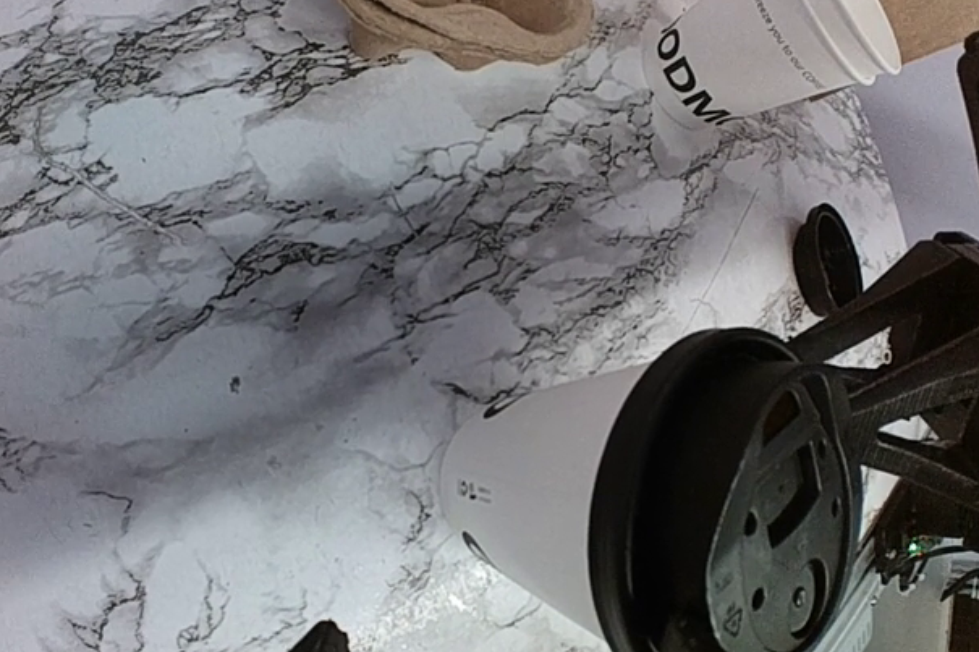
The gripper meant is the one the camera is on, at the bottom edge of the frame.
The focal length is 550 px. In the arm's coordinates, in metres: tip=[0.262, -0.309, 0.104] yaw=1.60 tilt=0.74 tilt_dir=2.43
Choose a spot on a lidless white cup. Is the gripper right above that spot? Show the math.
Lidless white cup: at (785, 33)
Spot straight below the gripper: (356, 544)
Offset right in the picture ≈ 0.155 m
Offset up in the picture ≈ 0.208 m
Picture right, in the arm's axes = (cos(yaw), sin(yaw)) = (cos(1.60), sin(1.60)) = (-0.029, 1.000)
Picture up, in the arm's axes = (-sin(yaw), cos(yaw)) = (-1.000, -0.029)
Move = offset right * picture right + offset up * picture up = 0.155 * (-0.029, 1.000) + 0.208 * (-1.000, -0.029) = (-0.212, 0.149) m
Goal = tip + move = (0.262, -0.309) + (-0.212, 0.149) = (0.050, -0.160) m
Length of the move = sqrt((-0.212)^2 + 0.149^2) = 0.259 m
Lined up (within 0.02 m)? 0.259 >= 0.02, so no
